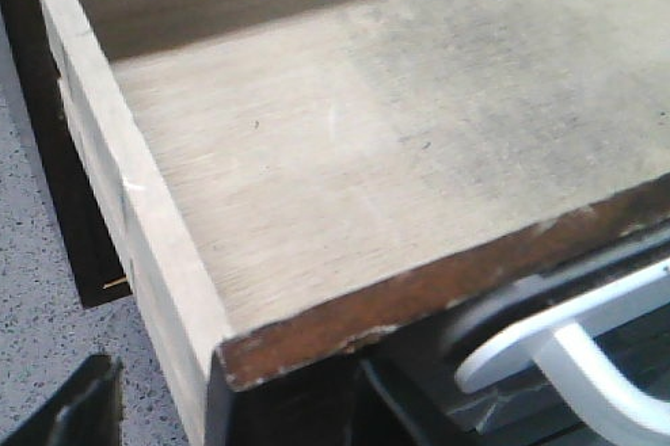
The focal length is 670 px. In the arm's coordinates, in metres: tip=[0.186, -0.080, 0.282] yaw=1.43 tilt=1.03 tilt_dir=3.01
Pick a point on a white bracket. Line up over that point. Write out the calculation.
White bracket: at (555, 338)
Where the gripper would land: (235, 403)
Offset right in the picture ≈ 0.071 m
Offset up in the picture ≈ 0.024 m
Picture right, in the arm's axes = (cos(yaw), sin(yaw)) = (cos(1.43), sin(1.43)) = (0.140, 0.990)
Picture up, in the arm's axes = (-sin(yaw), cos(yaw)) = (-0.990, 0.140)
Move = offset right × picture right + offset up × picture up = 0.071 × (0.140, 0.990) + 0.024 × (-0.990, 0.140) = (-0.014, 0.074) m
New position = tip + move = (0.186, -0.080) + (-0.014, 0.074) = (0.172, -0.006) m
Length of the move = √((-0.014)² + 0.074²) = 0.075 m
Already lined up (within 0.02 m)? 0.075 ≥ 0.02, so no
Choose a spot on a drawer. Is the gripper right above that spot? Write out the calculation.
Drawer: at (347, 124)
Where the gripper would land: (235, 403)
Offset right in the picture ≈ 0.042 m
Offset up in the picture ≈ 0.135 m
Picture right, in the arm's axes = (cos(yaw), sin(yaw)) = (cos(1.43), sin(1.43)) = (0.140, 0.990)
Picture up, in the arm's axes = (-sin(yaw), cos(yaw)) = (-0.990, 0.140)
Move = offset right × picture right + offset up × picture up = 0.042 × (0.140, 0.990) + 0.135 × (-0.990, 0.140) = (-0.128, 0.060) m
New position = tip + move = (0.186, -0.080) + (-0.128, 0.060) = (0.058, -0.020) m
Length of the move = √((-0.128)² + 0.060²) = 0.141 m
Lined up (within 0.02 m)? 0.141 ≥ 0.02, so no
